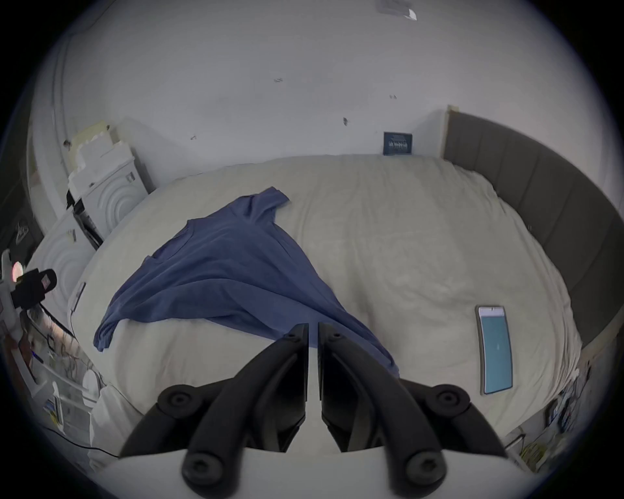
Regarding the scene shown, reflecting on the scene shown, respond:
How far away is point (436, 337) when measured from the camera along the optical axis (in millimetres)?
225

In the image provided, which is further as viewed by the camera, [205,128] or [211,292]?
[205,128]

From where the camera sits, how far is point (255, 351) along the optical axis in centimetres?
25.0

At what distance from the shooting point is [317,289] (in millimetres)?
304

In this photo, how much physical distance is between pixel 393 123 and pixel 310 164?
56.3 centimetres

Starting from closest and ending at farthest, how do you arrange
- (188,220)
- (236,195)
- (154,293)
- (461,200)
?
(154,293), (461,200), (188,220), (236,195)

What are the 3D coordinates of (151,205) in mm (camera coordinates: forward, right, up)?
(792, -942, 262)

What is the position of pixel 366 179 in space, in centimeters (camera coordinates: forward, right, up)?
(60.5, 19.4, 24.8)

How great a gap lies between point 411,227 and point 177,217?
2.615 feet

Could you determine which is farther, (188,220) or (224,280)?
(188,220)

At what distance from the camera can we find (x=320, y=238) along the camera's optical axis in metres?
0.411

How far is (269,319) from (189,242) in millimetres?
349

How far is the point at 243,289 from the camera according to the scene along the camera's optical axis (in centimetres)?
31.3

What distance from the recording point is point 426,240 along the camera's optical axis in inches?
14.33

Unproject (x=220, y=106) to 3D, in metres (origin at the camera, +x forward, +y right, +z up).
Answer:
(0.796, -0.548, 0.862)

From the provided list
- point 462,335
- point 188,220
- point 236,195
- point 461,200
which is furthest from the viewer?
point 236,195

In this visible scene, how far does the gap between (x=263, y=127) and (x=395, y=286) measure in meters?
1.071

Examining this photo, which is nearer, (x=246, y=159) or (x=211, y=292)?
(x=211, y=292)

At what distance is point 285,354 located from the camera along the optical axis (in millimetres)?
77

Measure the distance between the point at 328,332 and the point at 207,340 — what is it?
279mm

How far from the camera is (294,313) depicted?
0.272 m

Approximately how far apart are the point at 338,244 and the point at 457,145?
0.863 m

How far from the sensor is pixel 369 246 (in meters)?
0.376
